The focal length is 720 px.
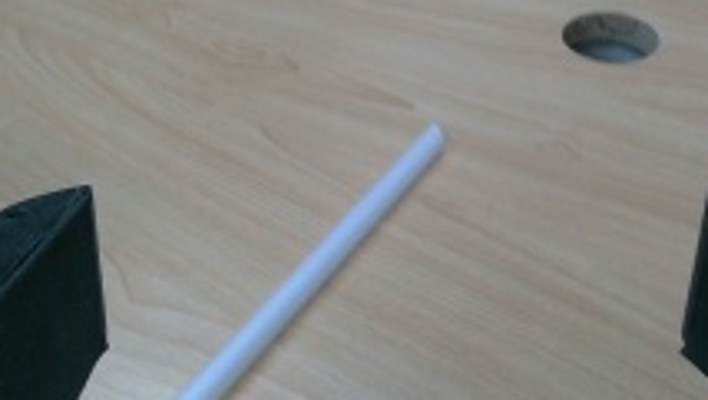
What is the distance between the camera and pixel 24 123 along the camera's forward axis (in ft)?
1.22

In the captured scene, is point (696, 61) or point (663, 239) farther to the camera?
point (696, 61)

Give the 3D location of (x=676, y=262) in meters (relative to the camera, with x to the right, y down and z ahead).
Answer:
(0.122, 0.024, 0.276)

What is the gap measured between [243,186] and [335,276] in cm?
6.9

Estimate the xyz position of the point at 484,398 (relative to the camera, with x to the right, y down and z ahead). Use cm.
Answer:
(4.3, 6.6, 24.4)

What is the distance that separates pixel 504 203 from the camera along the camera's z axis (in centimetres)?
30.5

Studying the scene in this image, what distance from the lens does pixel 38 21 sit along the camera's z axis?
0.45 meters

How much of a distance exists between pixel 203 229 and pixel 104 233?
45 mm

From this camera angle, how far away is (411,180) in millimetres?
317

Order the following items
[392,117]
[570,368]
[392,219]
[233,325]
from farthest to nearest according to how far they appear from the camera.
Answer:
[392,117], [392,219], [233,325], [570,368]

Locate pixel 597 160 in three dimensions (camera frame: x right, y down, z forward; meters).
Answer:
(0.106, -0.018, 0.319)

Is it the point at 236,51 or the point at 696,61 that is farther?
the point at 236,51

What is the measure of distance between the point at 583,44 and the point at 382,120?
12.1cm

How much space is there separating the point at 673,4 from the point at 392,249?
0.23 metres

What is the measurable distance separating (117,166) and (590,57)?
24.5 centimetres

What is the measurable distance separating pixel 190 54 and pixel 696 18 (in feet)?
0.92

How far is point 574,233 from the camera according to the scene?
29.0 cm

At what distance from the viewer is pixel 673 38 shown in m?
0.38

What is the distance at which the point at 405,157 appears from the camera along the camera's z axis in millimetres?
320

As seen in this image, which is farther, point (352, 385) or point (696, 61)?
point (696, 61)

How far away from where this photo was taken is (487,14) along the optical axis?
40.9cm

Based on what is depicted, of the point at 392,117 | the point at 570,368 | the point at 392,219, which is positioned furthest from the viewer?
the point at 392,117

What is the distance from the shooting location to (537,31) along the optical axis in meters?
0.39
